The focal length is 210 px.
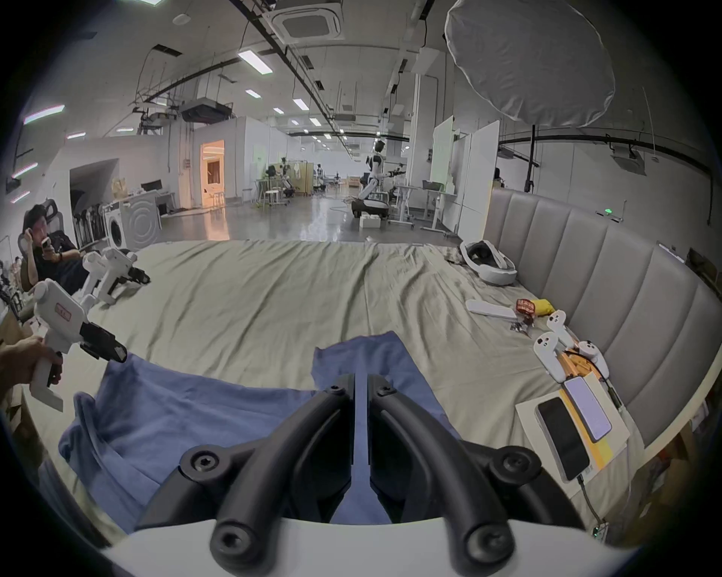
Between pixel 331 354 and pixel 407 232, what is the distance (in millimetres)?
3268

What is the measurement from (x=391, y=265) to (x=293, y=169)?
663.9cm

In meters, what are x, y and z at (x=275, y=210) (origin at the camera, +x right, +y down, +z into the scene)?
(-2.030, -1.883, 4.624)

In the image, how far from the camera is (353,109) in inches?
212.87

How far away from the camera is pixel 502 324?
47.0 centimetres

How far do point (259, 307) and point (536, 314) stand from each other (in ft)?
2.49

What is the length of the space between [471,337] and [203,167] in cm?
816.0

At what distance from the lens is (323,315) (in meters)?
0.47

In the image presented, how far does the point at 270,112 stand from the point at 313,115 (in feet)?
4.85

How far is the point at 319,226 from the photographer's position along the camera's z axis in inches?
136.04

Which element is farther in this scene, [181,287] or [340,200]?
[340,200]

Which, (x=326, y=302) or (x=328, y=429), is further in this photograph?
(x=326, y=302)

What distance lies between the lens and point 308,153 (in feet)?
19.23

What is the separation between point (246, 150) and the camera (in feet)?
16.62

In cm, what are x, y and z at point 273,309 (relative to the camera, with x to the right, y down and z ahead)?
(-20.1, 4.7, 46.7)

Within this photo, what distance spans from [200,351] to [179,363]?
0.05 metres

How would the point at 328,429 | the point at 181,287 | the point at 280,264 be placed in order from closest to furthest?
the point at 328,429 < the point at 181,287 < the point at 280,264

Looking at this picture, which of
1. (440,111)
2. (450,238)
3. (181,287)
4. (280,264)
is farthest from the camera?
(440,111)

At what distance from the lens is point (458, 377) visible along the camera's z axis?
0.33 m

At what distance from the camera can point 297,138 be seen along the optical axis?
5.66 meters

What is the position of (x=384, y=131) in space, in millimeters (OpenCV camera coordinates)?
(741, -5084, 5678)

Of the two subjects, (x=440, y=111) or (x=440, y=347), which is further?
(x=440, y=111)

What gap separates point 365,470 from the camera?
7.80 inches
